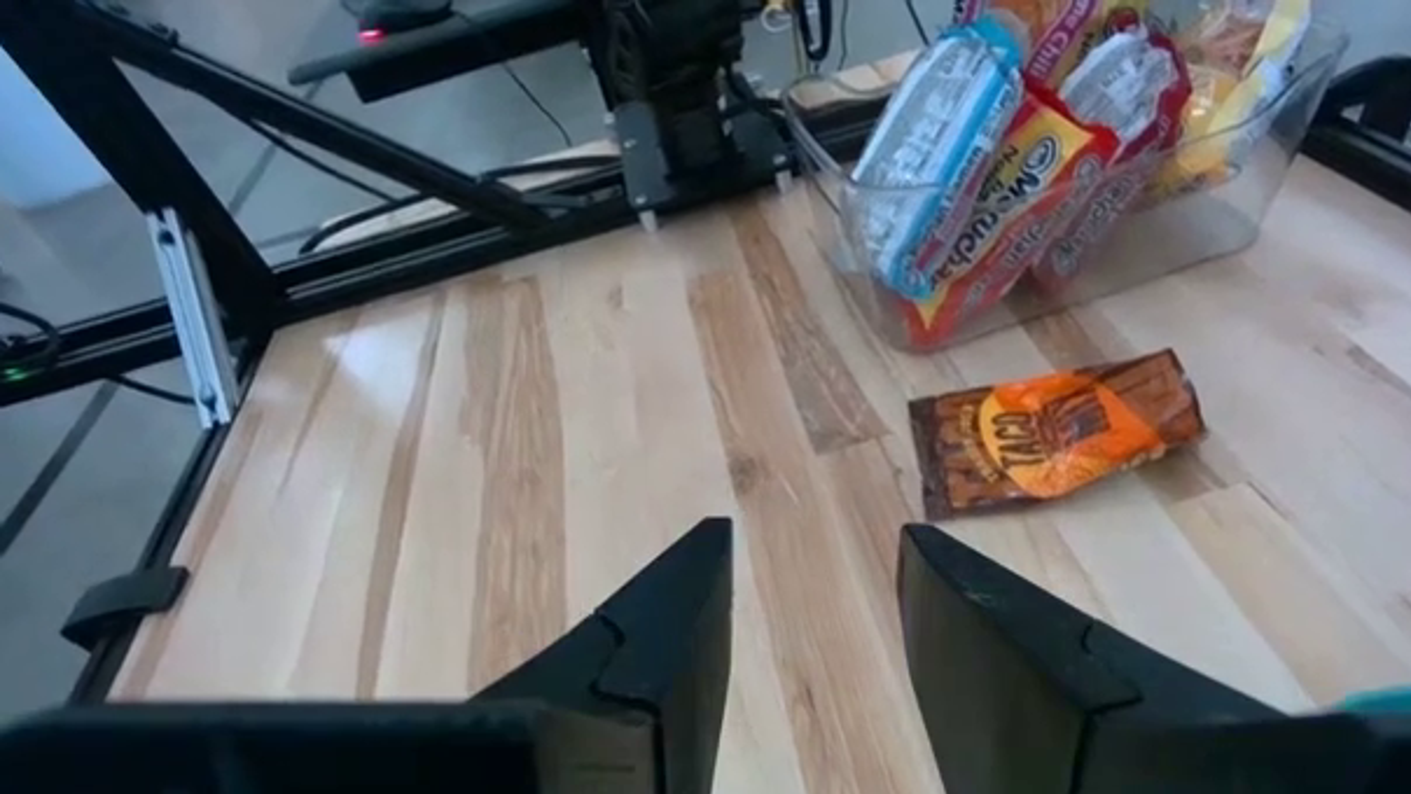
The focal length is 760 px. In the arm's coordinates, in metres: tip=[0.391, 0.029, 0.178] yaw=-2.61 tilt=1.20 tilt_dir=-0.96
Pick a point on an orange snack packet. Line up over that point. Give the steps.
Orange snack packet: at (1019, 442)
Spot straight below the gripper: below the picture
Offset right in the picture: about 0.082 m
Offset up in the picture: about 0.190 m
Picture right, in the arm's axes = (cos(yaw), sin(yaw)) = (cos(-2.61), sin(-2.61)) = (-0.862, -0.507)
Picture up, in the arm's axes = (-sin(yaw), cos(yaw)) = (0.507, -0.862)
Move = offset right * picture right + offset up * picture up = 0.082 * (-0.862, -0.507) + 0.190 * (0.507, -0.862) = (0.026, -0.205) m
Target = tip + move = (0.391, 0.029) + (0.026, -0.205) = (0.417, -0.176) m
Length of the move = sqrt(0.026^2 + (-0.205)^2) = 0.207 m
Lined up already (within 0.02 m)? 0.207 >= 0.02, so no
